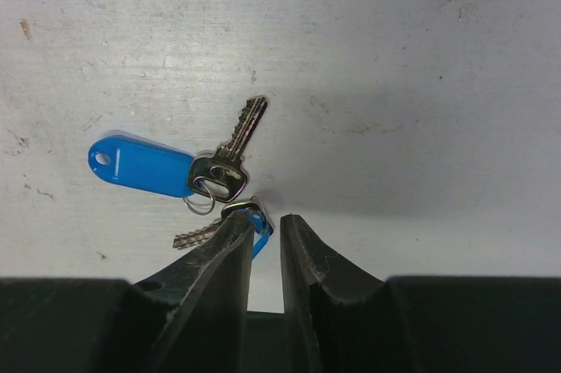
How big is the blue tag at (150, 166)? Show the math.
True span ≈ 4.2 cm
Edges: (88, 153), (187, 174)
Span in the image = √((187 − 88)² + (174 − 153)²) = 101 px
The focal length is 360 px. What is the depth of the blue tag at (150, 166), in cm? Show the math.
Distance from the camera = focal length × true span / span in the image = 360 × 4.2 / 101 = 15.0 cm
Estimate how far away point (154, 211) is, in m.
0.17
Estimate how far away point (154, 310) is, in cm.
4.2
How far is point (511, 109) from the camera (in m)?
0.13
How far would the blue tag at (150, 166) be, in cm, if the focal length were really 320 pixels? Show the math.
Distance from the camera = focal length × true span / span in the image = 320 × 4.2 / 101 = 13.3 cm
